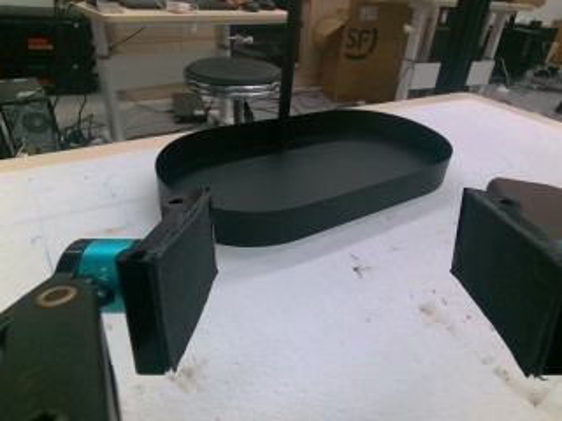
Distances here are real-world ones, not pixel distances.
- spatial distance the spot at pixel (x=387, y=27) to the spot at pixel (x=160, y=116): 1559 mm
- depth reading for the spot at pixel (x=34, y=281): 237 mm
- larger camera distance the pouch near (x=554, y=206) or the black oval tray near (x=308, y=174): The black oval tray
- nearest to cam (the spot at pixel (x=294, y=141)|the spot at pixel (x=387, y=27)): The spot at pixel (x=294, y=141)
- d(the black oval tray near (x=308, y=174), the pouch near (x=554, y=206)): 211 mm
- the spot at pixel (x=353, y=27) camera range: 2436 mm
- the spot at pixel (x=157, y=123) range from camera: 2155 mm
